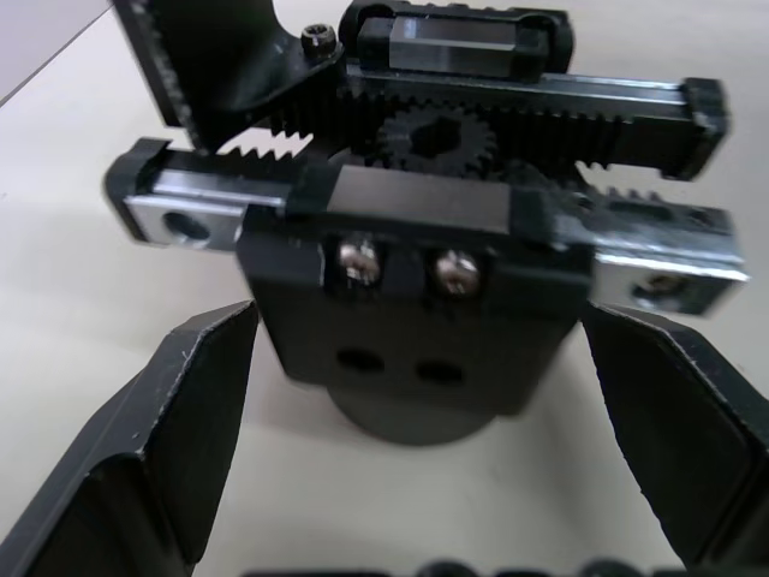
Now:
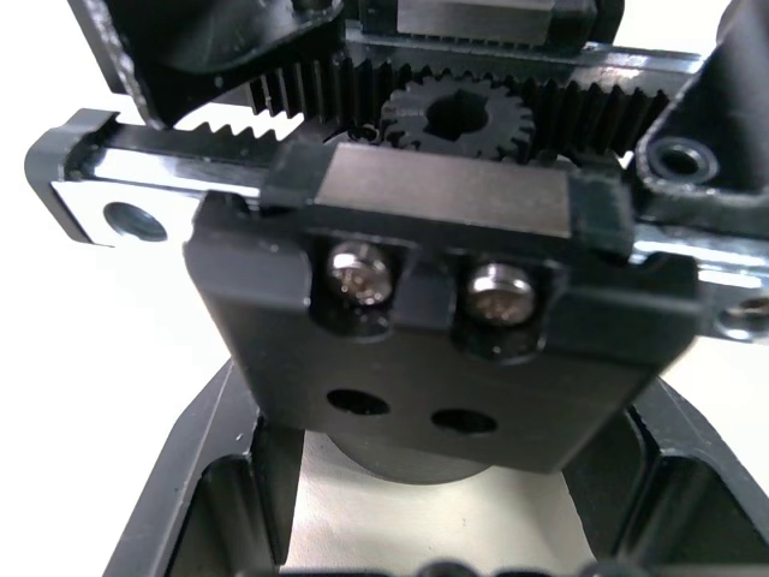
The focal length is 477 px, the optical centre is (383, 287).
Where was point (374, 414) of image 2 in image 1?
on the gripper
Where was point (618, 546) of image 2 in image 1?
on the gripper
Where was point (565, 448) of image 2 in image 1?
on the gripper
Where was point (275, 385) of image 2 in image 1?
on the gripper
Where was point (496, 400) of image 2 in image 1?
on the gripper
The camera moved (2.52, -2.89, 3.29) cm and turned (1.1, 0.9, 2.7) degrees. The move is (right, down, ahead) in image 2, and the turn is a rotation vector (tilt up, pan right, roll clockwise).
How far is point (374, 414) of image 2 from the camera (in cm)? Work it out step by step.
In image 1: it moves with the camera, so can't triangulate
Depth ~ 5.8 cm
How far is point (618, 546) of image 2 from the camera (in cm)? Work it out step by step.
In image 1: it moves with the camera, so can't triangulate
Depth ~ 6.8 cm
